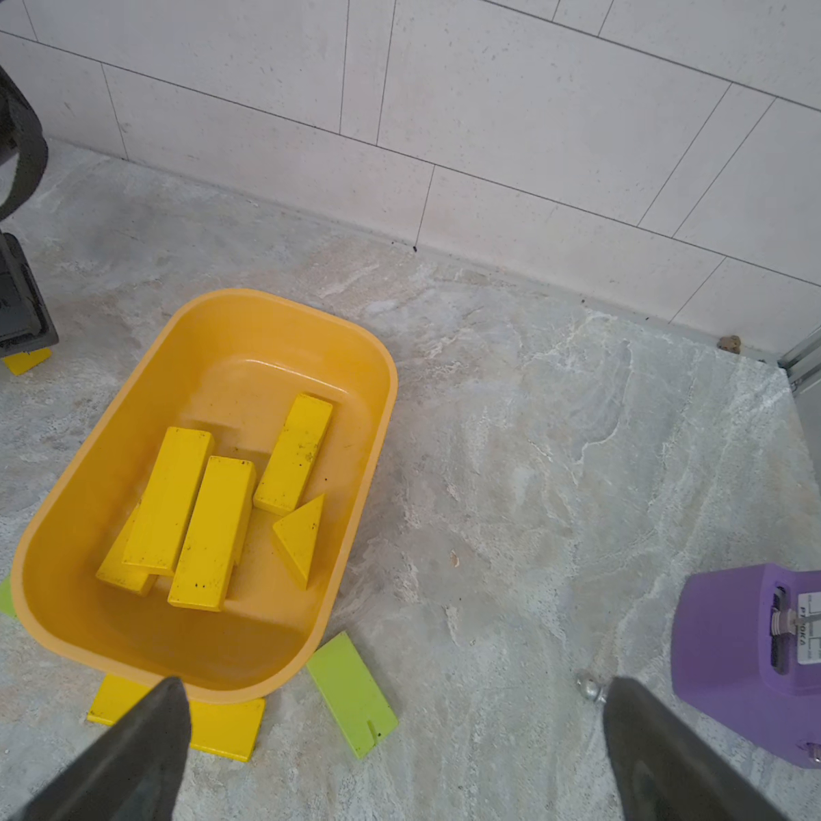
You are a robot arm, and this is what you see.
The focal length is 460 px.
check: width of the yellow bar at 185,451 < 2 inches?
yes
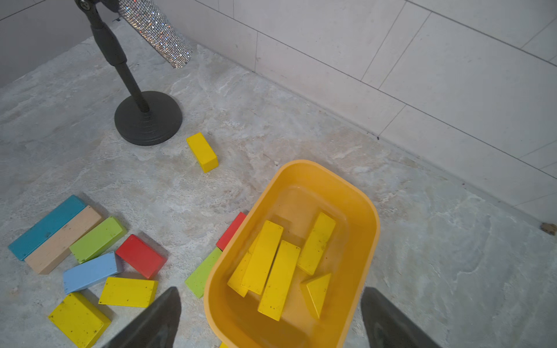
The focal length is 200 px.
check: width of the yellow block at 273,299 < 2.1 inches?
yes
